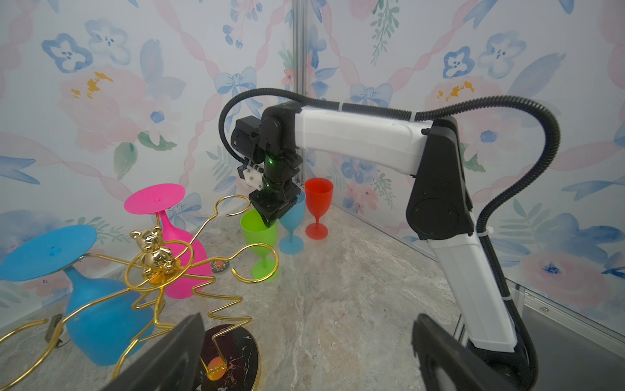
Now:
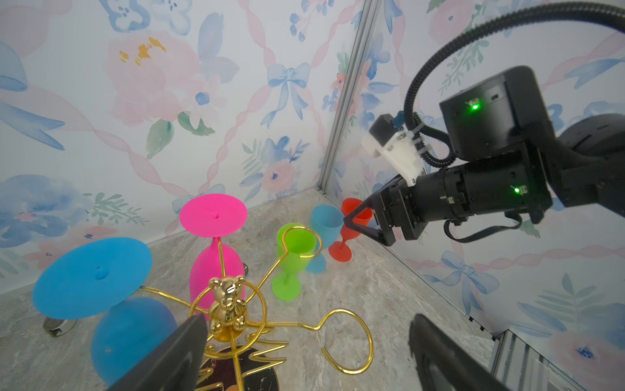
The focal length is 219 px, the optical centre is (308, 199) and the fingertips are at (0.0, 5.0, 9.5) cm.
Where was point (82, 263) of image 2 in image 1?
[41, 246]
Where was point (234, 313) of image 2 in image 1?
[162, 259]
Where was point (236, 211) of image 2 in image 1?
[175, 192]
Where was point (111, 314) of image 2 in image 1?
[75, 287]
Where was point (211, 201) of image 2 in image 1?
[154, 190]
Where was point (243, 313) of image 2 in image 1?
[170, 259]
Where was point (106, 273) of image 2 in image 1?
[58, 250]
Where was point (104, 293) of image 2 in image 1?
[56, 261]
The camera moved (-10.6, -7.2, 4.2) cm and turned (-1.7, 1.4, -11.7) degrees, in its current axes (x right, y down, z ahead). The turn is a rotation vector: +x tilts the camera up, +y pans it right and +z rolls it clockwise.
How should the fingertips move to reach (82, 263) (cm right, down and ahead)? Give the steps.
Same point in image 1: (41, 246)
Lens distortion: small
Corrected for the turn = (41, 246) rotated by (1.7, -1.4, 11.7) degrees = (24, 184)
Disparity in y = 184 − 263 = -79 px
Pixels from centre = 184 − 199 = -15 px
Depth = (focal length × move down − pixels from centre × move ahead) ÷ disparity = (219 × (-7.2) − (-15) × 4.2) ÷ (-79) = (-1576.8 − (-63)) ÷ (-79) = -1513.8 ÷ (-79) = 19.2 cm
Right of the camera ≈ -19.8 cm
Down from the camera ≈ 5.3 cm
From the fingertips = (right, down, depth) − fingertips = (-19.8, 5.3, 19.2) − (0.0, 5.0, 9.5) = (-19.8, 0.3, 9.7) cm
Between the fingers? no
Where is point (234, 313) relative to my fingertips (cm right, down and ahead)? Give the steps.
Same point in image 1: (162, 259)
Lens distortion: small
Corrected for the turn = (162, 259) rotated by (1.7, -1.4, 11.7) degrees = (146, 221)
Disparity in y = 221 − 313 = -92 px
Pixels from centre = 221 − 199 = 22 px
Depth = (focal length × move down − pixels from centre × move ahead) ÷ disparity = (219 × (-7.2) − 22 × 4.2) ÷ (-92) = (-1576.8 − 92.4) ÷ (-92) = -1669.2 ÷ (-92) = 18.1 cm
Right of the camera ≈ -6.1 cm
Down from the camera ≈ 8.9 cm
From the fingertips = (right, down, depth) − fingertips = (-6.1, 8.9, 18.1) − (0.0, 5.0, 9.5) = (-6.1, 3.9, 8.6) cm
Between the fingers? no
